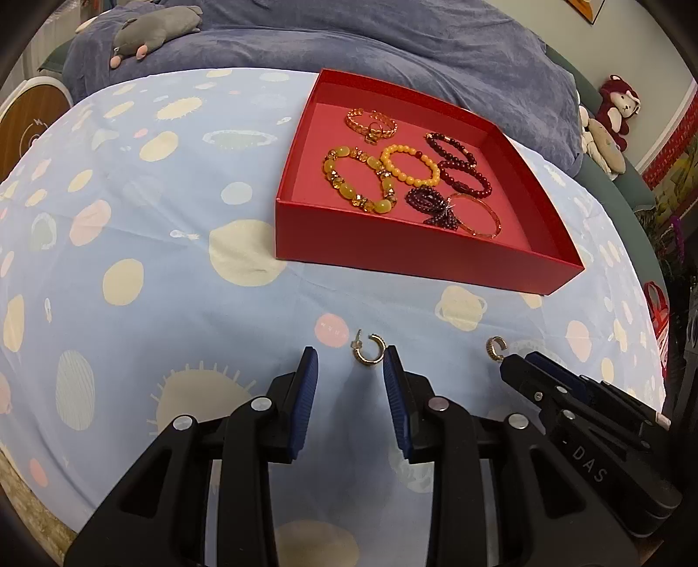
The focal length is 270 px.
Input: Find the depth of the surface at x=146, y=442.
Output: 88 millimeters
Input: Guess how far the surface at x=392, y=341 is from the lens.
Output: 150 millimeters
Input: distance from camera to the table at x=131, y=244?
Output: 135 millimeters
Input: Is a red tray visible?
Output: Yep
